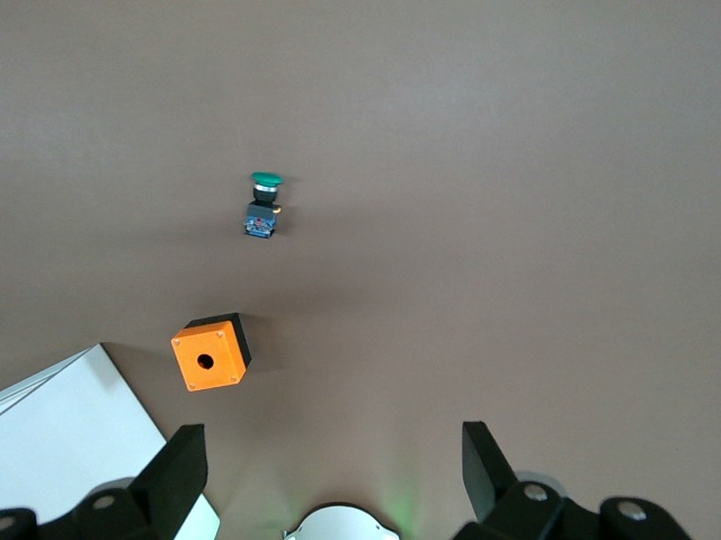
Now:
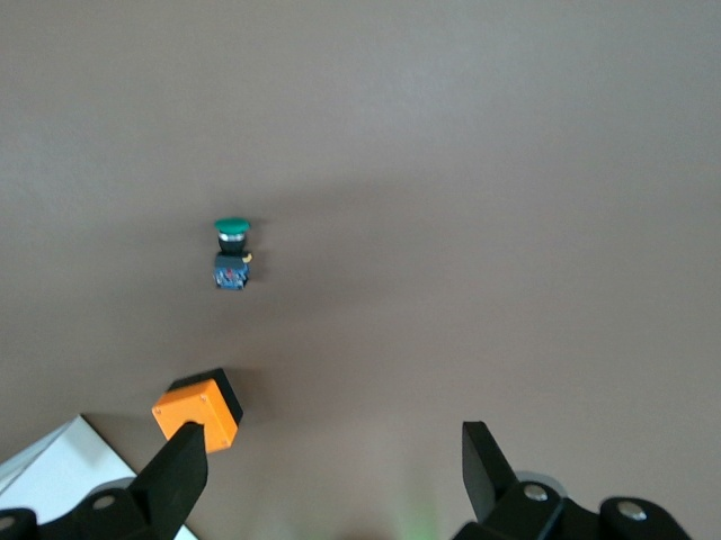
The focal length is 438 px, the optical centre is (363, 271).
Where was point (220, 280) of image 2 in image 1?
[249, 227]
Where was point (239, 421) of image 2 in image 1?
[247, 364]
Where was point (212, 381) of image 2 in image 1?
[228, 322]
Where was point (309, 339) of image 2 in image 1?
[322, 294]
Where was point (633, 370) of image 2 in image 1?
[617, 359]
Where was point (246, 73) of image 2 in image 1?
[298, 42]
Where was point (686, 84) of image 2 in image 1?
[690, 98]
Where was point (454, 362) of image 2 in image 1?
[453, 332]
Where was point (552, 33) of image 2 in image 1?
[576, 38]
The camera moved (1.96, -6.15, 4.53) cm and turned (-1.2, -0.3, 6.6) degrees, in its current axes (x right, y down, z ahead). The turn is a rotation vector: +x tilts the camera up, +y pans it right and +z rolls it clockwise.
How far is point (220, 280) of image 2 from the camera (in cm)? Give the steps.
Same point in image 1: (249, 227)
Lens distortion: small
Corrected for the turn = (249, 227) rotated by (1.2, 0.3, -6.6) degrees = (246, 231)
Disparity in y = 231 - 280 = -49 px
Pixels from centre = 231 - 271 = -40 px
Depth = (focal length * move down - pixels from centre * move ahead) / disparity = (438 * (-6.15) - (-40) * 4.53) / (-49) = (-2693.7 - (-181.2)) / (-49) = -2512.5 / (-49) = 51.3 cm
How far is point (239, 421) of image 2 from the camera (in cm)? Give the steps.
Same point in image 1: (247, 364)
Lens distortion: small
Corrected for the turn = (247, 364) rotated by (1.2, 0.3, -6.6) degrees = (261, 367)
Disparity in y = 367 - 421 = -54 px
Pixels from centre = 367 - 271 = 96 px
Depth = (focal length * move down - pixels from centre * move ahead) / disparity = (438 * (-6.15) - 96 * 4.53) / (-54) = (-2693.7 - 434.88) / (-54) = -3128.58 / (-54) = 57.9 cm
